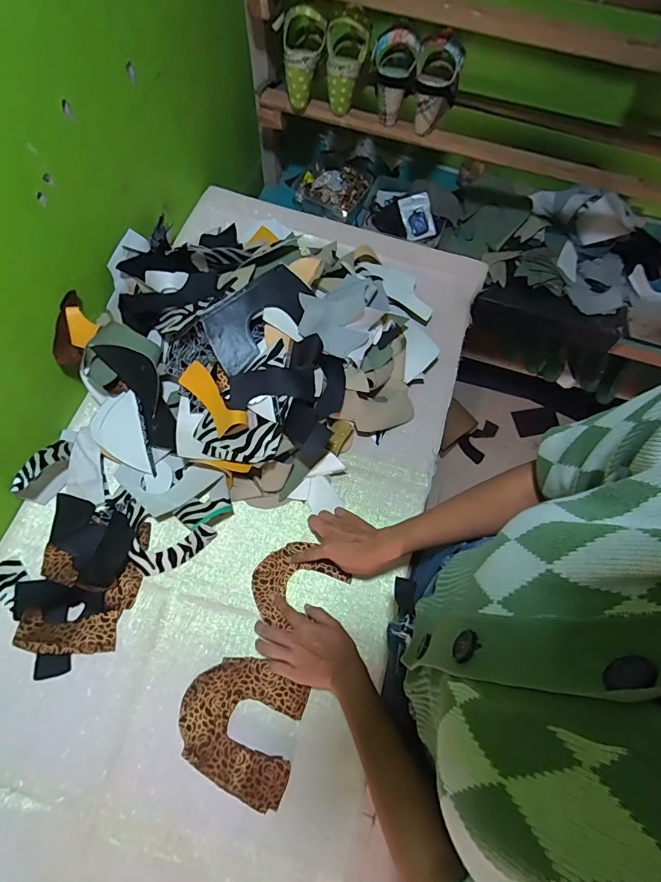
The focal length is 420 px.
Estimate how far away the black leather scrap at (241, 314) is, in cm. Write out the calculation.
Edge pixels: (214, 352), (299, 279)
Real size ≈ 16.7 cm
Apparent size = √((299 - 214)² + (352 - 279)²) = 112 px
Distance = focal length · real size / apparent size = 420 · 16.7 / 112 = 62.6 cm
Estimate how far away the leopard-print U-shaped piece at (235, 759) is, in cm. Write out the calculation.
Edge pixels: (255, 658), (223, 790)
Real size ≈ 18.1 cm
Apparent size = √((255 - 223)² + (790 - 658)²) = 136 px
Distance = focal length · real size / apparent size = 420 · 18.1 / 136 = 55.9 cm
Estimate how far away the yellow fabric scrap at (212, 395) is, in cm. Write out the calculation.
Edge pixels: (191, 363), (241, 428)
Real size ≈ 12.1 cm
Apparent size = √((241 - 191)² + (428 - 363)²) = 82 px
Distance = focal length · real size / apparent size = 420 · 12.1 / 82 = 62.0 cm
